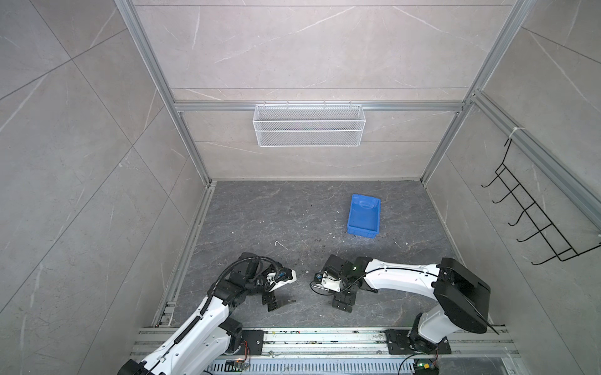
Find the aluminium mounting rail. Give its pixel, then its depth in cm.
(308, 343), 76.1 cm
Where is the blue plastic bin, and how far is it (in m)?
(364, 211), 1.099 m
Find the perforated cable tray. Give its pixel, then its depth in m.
(447, 366), 0.710 m
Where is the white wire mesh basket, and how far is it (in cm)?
(272, 129), 95.9 cm
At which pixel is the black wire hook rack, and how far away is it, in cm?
(531, 219), 68.0 cm
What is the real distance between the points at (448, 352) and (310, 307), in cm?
45.9
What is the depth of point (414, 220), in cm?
107.6
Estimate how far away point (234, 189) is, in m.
1.193
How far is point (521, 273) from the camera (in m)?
0.731
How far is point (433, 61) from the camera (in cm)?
82.8
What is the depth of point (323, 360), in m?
0.722
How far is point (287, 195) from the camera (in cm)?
117.1
